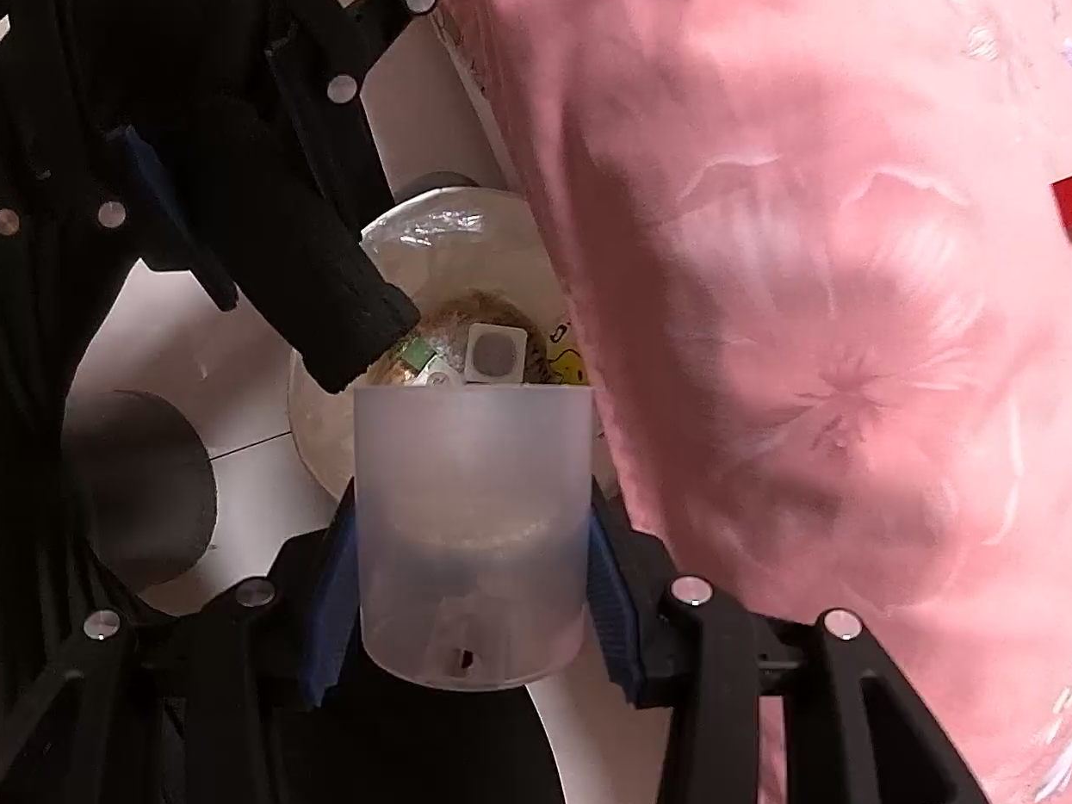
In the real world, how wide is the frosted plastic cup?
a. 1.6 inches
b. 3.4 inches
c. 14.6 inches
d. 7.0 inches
a. 1.6 inches
